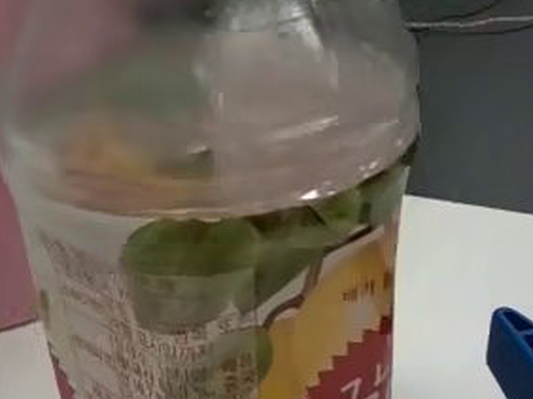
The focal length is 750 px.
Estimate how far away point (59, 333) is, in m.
0.122
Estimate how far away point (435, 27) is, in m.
2.615
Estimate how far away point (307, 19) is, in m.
0.099
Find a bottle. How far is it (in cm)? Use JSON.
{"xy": [208, 133], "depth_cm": 9.6}
